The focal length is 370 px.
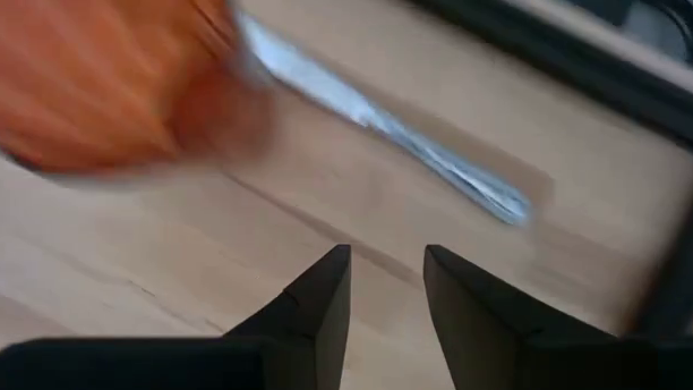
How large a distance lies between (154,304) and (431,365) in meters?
0.18

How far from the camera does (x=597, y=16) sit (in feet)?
0.72

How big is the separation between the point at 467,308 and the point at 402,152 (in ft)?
0.52

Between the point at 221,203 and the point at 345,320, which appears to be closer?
the point at 345,320

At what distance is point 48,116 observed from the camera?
0.23 m

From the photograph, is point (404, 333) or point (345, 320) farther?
point (404, 333)

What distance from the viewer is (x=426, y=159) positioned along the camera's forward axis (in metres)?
0.22

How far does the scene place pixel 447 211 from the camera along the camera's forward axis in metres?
0.22

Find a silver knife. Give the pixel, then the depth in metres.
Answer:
[377, 124], 0.226 metres

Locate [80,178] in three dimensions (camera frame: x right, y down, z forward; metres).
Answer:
(-0.167, -0.010, 0.232)

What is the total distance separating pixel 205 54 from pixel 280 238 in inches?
4.86

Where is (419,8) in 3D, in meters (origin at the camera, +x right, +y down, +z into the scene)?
(0.045, -0.115, 0.226)

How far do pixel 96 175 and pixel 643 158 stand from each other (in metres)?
0.34

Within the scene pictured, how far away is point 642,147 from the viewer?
0.22 m

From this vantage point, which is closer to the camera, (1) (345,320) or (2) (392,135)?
(1) (345,320)

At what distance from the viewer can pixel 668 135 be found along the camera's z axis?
0.22 m

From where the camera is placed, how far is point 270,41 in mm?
227

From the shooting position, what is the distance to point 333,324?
2.75 inches
